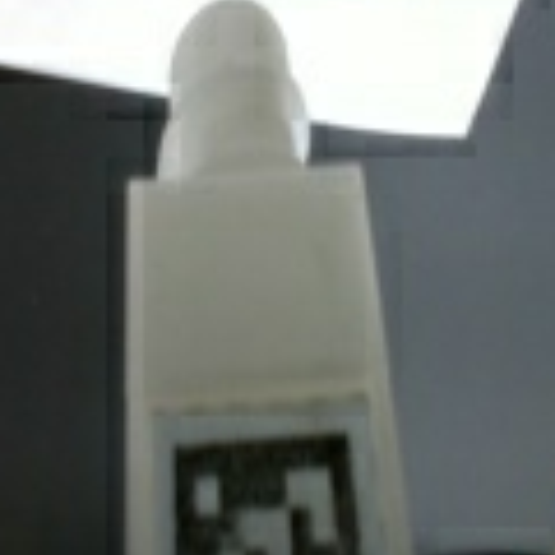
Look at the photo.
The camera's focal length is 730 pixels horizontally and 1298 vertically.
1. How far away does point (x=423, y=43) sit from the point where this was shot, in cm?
Roughly 18.1 centimeters from the viewpoint.
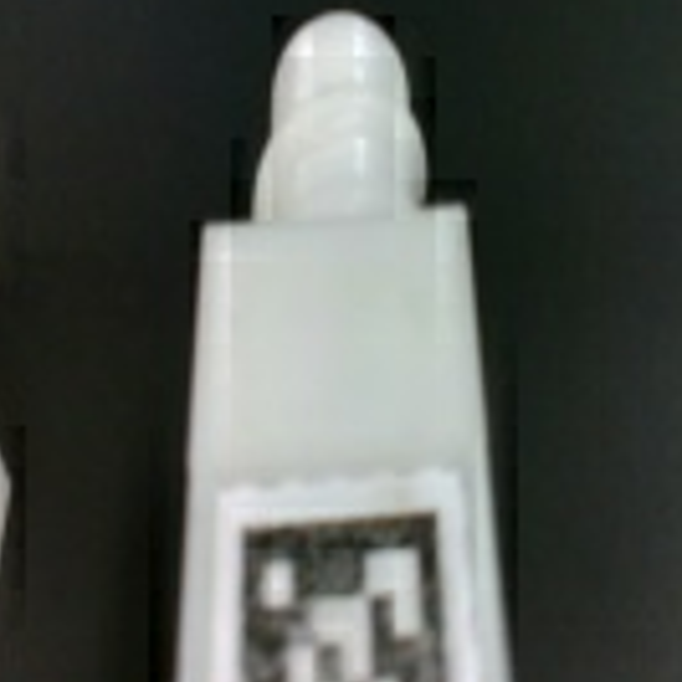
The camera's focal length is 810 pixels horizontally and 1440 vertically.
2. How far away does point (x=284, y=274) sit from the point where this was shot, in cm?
Roughly 9.1 centimeters from the viewpoint.
